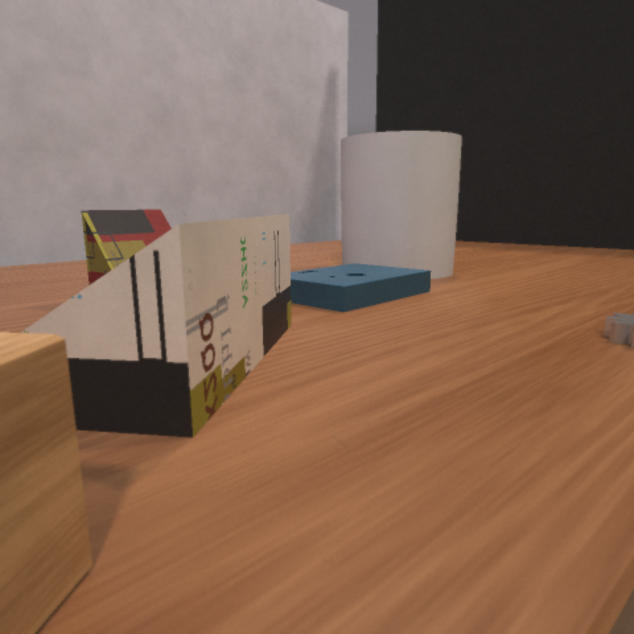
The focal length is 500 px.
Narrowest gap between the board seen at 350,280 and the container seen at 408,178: 0.9 inches
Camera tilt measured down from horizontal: 13°
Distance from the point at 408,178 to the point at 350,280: 5.5 inches
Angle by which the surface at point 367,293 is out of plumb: 0°
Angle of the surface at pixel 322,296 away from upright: 0°
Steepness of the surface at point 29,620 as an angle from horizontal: 90°
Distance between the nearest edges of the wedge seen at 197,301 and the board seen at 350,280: 1.8 inches
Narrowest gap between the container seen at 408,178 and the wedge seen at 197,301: 7.2 inches
